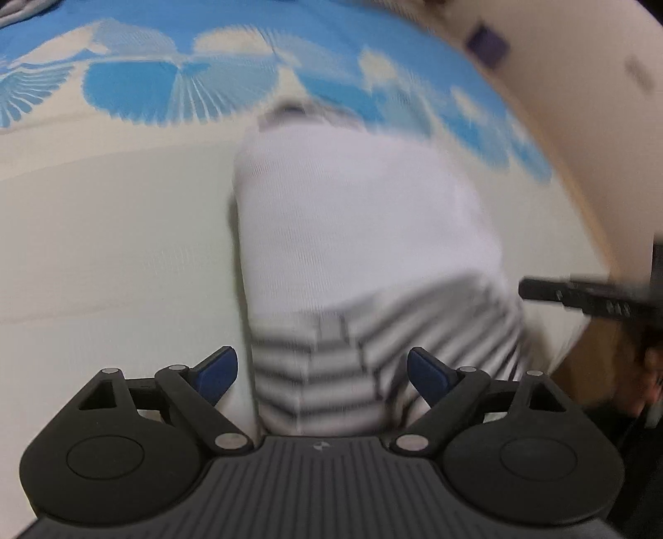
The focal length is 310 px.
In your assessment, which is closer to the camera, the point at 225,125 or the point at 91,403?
the point at 91,403

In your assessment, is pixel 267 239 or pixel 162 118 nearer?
pixel 267 239

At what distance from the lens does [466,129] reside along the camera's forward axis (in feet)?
1.77

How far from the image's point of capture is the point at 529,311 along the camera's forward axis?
354 mm

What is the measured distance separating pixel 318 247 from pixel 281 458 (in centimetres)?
12.2

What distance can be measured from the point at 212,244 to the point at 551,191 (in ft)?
2.88

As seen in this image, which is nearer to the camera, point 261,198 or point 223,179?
point 261,198

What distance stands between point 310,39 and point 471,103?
472 millimetres

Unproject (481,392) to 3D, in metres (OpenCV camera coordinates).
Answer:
(0.047, 0.035, 0.080)

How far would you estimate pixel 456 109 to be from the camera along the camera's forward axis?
0.57m

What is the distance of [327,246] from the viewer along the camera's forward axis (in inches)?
6.49

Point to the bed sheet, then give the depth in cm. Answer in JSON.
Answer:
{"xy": [103, 249], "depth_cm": 16.4}

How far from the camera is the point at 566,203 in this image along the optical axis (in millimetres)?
717

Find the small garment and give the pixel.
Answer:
(351, 232)

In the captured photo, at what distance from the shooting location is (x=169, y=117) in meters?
0.25

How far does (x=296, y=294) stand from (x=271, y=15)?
644mm

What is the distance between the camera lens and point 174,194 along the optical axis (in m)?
0.20

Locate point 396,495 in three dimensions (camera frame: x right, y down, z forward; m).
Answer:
(0.013, 0.039, 0.044)

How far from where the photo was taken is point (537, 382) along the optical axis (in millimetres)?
77
